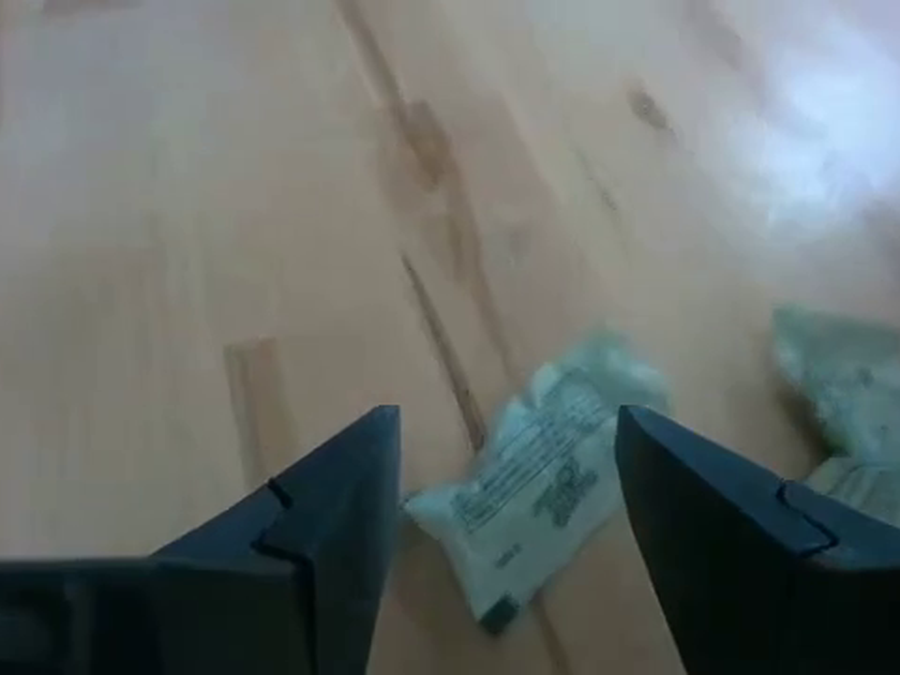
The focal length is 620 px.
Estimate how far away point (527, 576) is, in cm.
10.8
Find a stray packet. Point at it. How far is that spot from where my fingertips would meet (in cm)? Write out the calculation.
Where the fingertips would meet: at (524, 440), depth ≈ 10.9 cm
Stray packet: at (512, 518), depth ≈ 10.9 cm
Forward = object depth - fingertip depth = 10.9 - 10.9 = 0.0 cm
Right of the fingertips ≈ -0.2 cm
Down from the fingertips ≈ 1.4 cm
Straight-line distance = sqrt(forward^2 + right^2 + down^2) = sqrt(0.0^2 + (-0.2)^2 + 1.4^2) = 1.4 cm
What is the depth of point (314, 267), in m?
0.142
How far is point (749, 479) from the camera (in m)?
0.078
